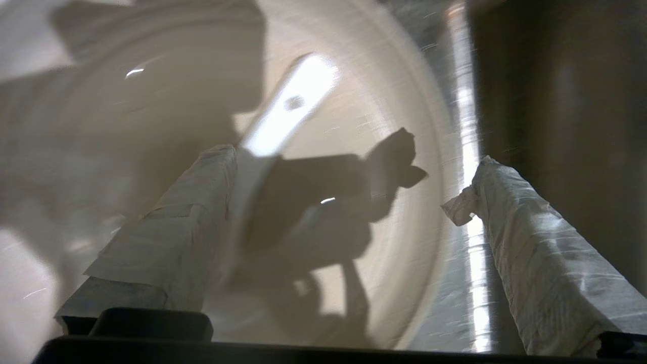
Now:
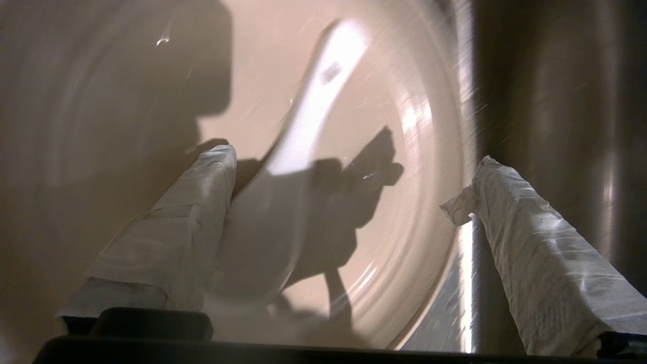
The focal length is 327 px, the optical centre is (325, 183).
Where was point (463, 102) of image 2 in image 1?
[465, 126]
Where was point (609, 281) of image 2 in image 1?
on the gripper
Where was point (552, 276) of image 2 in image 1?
on the gripper
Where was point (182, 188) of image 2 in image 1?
on the gripper
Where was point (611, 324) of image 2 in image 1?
on the gripper
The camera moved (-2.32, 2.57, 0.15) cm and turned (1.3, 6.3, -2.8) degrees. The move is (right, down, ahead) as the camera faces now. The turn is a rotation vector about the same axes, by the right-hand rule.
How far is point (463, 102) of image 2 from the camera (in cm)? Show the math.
In image 1: (465, 126)
Lens distortion: small
Corrected for the turn = (465, 126) rotated by (-1.3, -6.3, 2.8) degrees = (426, 141)
Shift in y = 141 − 102 = 39 px
Pixels from centre = 141 − 183 = -42 px
Depth = (focal length × move down − pixels from centre × move ahead) ÷ shift = (327 × 2.57 − (-42) × 0.15) ÷ 39 = (840.39 − (-6.3)) ÷ 39 = 846.69 ÷ 39 = 21.7 cm
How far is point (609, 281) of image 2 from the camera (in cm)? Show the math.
In image 1: it moves with the camera, so can't triangulate
Depth ≈ 7.6 cm
